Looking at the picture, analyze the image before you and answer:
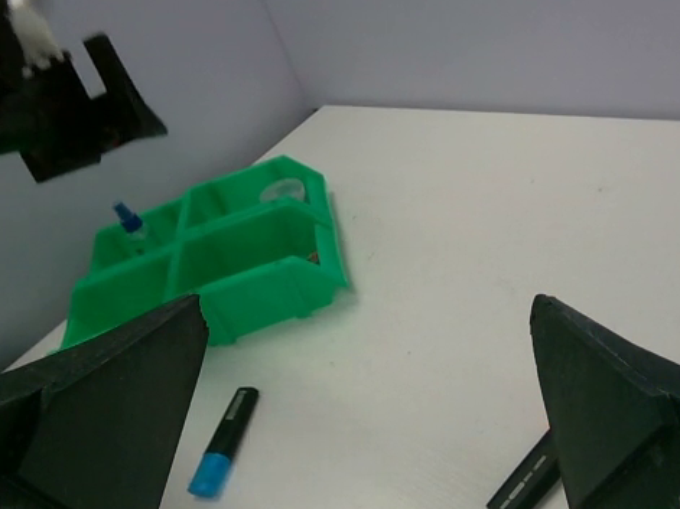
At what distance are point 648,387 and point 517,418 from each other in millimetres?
375

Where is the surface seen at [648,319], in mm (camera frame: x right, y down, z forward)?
(255, 54, 449)

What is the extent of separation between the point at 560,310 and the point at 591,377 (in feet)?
0.08

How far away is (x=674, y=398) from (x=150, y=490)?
0.333 ft

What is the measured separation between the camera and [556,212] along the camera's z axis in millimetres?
590

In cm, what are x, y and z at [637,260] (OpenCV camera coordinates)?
(27.4, 0.6, 49.9)

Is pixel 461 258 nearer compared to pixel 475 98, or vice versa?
pixel 461 258

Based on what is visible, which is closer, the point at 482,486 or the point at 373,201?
the point at 482,486

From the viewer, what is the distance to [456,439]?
0.44 m

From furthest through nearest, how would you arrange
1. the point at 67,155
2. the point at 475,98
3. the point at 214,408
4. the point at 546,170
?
1. the point at 475,98
2. the point at 546,170
3. the point at 214,408
4. the point at 67,155

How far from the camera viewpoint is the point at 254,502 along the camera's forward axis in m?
0.47

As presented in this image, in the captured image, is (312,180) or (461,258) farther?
(312,180)

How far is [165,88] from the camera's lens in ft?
2.89

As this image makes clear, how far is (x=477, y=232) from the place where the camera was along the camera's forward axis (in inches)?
24.19

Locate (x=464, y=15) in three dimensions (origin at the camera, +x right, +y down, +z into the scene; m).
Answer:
(0.165, -0.320, 0.734)

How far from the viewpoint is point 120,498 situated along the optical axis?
0.11 metres

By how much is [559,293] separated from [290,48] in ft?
2.33

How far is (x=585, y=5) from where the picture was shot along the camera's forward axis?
61.8cm

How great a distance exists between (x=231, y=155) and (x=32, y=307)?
1.258ft

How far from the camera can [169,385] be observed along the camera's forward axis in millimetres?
131

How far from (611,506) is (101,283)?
0.67 meters

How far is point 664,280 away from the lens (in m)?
0.47

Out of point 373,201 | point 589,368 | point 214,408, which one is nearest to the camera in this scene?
point 589,368
